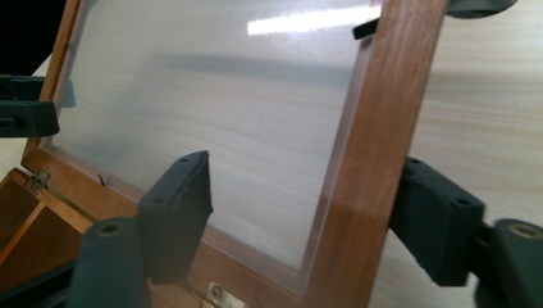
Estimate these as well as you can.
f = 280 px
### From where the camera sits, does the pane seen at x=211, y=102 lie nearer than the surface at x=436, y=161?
no

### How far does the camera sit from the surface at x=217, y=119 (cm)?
22.9 cm

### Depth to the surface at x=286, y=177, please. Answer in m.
0.180 m

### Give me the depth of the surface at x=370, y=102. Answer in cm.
7.9 cm

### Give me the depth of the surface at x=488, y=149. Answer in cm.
14.5 cm

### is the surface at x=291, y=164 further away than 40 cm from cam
no

